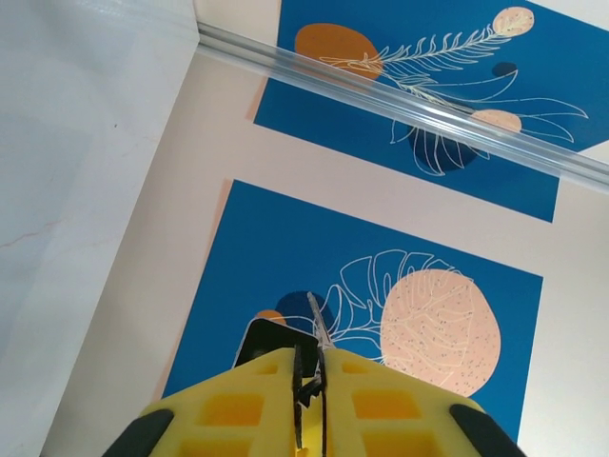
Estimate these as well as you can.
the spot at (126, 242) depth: 60 centimeters
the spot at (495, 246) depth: 72 centimeters
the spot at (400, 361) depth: 65 centimeters
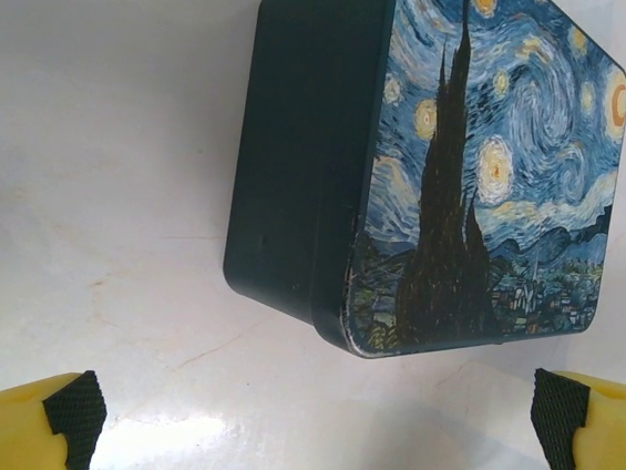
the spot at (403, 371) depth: 25 centimeters
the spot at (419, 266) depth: 13 centimeters
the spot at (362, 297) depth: 11 centimeters
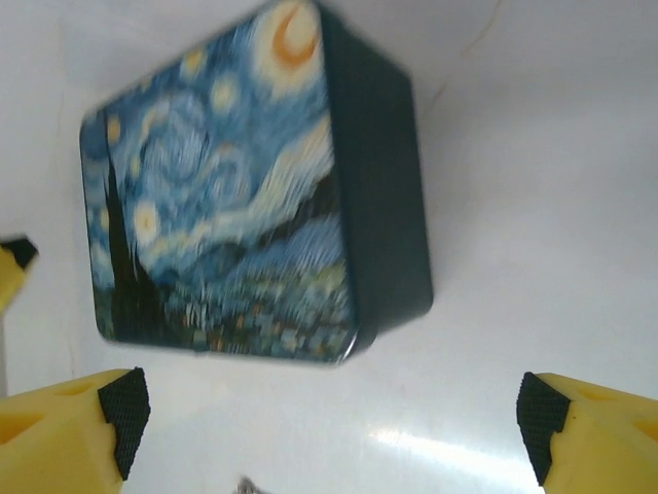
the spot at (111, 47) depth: 35 centimeters
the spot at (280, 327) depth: 15 centimeters
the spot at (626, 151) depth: 15 centimeters
